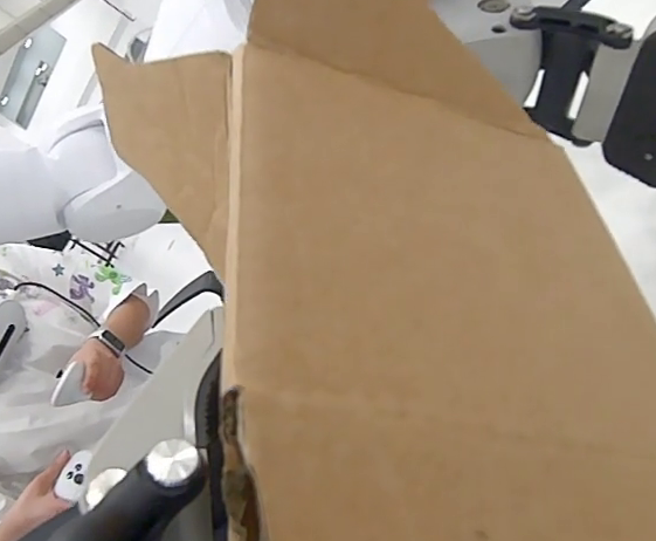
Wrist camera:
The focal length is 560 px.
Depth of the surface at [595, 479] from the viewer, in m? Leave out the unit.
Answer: 0.073
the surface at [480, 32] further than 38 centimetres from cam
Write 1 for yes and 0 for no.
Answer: 0
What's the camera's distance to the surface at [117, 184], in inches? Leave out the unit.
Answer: 18.3
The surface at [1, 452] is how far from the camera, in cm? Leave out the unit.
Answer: 76.6
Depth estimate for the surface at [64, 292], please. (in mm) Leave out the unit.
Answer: 905
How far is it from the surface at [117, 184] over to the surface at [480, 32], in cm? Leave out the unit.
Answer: 34.2
